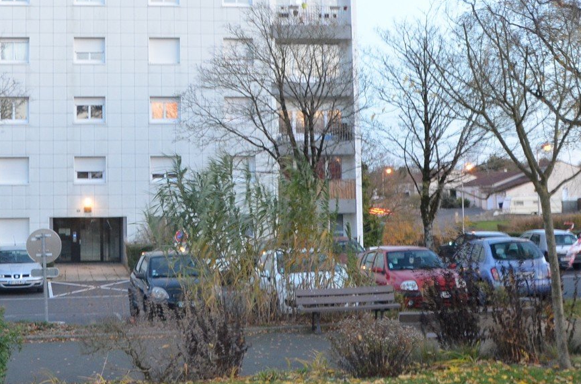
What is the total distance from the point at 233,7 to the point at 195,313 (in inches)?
1445

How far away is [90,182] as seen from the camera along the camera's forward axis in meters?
45.7

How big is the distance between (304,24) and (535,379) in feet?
87.0

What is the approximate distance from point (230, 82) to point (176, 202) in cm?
1547

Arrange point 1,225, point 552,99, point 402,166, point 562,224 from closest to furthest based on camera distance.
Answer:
1. point 552,99
2. point 402,166
3. point 1,225
4. point 562,224

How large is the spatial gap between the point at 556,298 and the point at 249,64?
26.1 metres

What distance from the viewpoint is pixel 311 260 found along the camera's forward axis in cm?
1970

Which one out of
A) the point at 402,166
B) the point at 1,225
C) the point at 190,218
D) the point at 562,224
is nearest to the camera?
the point at 190,218

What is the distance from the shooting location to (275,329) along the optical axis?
729 inches

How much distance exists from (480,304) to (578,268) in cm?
2918

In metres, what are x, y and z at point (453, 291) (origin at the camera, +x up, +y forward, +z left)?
(-1.23, 12.96, -2.01)

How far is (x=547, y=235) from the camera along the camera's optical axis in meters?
11.0

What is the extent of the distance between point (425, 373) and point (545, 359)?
160 centimetres

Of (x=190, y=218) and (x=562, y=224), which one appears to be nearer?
(x=190, y=218)

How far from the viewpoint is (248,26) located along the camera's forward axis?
145 ft

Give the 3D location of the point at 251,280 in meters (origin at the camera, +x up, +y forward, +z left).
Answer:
(-1.64, 18.74, 0.74)

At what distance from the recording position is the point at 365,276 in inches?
782

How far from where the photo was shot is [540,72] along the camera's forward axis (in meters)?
15.0

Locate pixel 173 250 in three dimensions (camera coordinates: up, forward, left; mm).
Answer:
(-1136, 19362, 2293)

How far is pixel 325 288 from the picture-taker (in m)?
18.9

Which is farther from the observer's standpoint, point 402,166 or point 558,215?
point 558,215

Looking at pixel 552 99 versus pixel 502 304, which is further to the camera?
pixel 552 99

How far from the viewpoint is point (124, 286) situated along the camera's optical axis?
34787 millimetres
